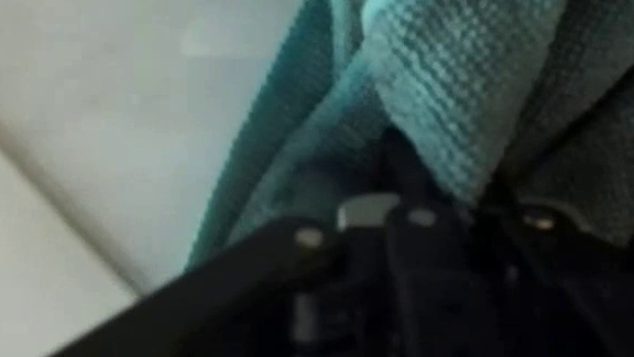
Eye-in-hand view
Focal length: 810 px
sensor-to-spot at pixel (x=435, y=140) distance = 13.9 cm
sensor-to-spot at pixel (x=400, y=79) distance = 13.7 cm
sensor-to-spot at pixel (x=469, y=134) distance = 13.7 cm
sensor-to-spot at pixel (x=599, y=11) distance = 15.5 cm
